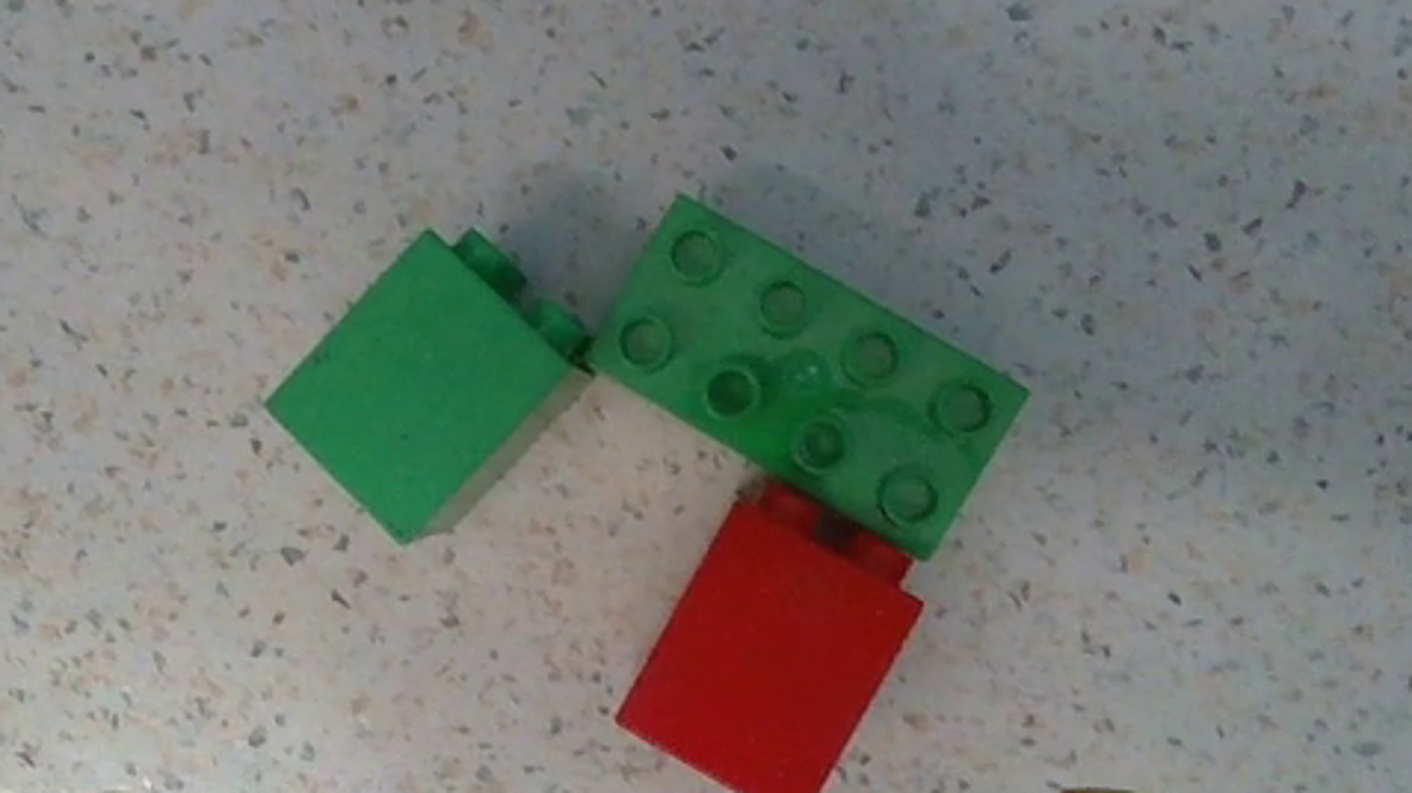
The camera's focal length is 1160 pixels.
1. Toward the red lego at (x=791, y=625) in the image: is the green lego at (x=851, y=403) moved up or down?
Down
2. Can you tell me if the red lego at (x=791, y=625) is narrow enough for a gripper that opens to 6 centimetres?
Yes
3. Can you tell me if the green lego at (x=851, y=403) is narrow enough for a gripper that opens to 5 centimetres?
Yes
